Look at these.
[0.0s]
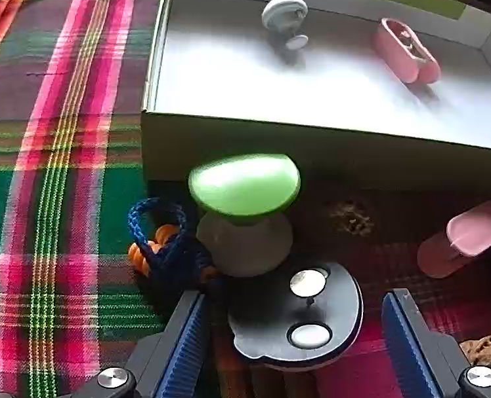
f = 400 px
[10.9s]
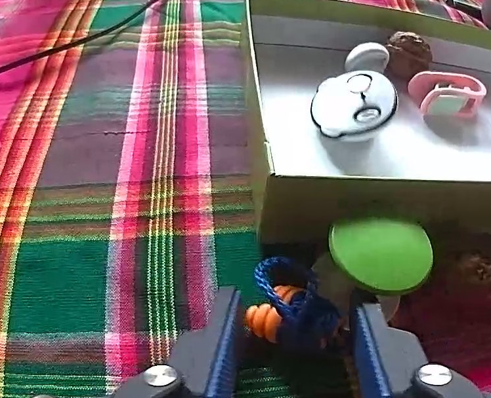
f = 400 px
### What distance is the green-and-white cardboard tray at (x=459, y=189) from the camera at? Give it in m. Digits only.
0.126

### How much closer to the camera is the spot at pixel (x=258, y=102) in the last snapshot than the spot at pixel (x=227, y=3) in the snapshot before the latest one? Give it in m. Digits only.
0.084

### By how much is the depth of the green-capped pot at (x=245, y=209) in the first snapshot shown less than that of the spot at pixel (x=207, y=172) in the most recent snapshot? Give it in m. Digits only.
0.053

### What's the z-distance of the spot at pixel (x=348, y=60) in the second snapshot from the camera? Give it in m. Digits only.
0.204

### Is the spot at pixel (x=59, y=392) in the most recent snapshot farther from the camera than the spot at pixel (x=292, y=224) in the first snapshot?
no

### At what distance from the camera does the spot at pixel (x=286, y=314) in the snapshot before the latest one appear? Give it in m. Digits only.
0.113

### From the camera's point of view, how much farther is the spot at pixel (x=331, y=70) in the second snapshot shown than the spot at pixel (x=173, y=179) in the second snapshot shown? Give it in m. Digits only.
0.059

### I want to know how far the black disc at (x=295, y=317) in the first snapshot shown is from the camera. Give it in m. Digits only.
0.111

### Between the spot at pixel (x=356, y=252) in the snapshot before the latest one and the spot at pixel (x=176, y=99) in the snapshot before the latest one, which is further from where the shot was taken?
spot at pixel (x=176, y=99) in the snapshot before the latest one

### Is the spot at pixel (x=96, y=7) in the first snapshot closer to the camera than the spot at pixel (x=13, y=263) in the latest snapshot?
no

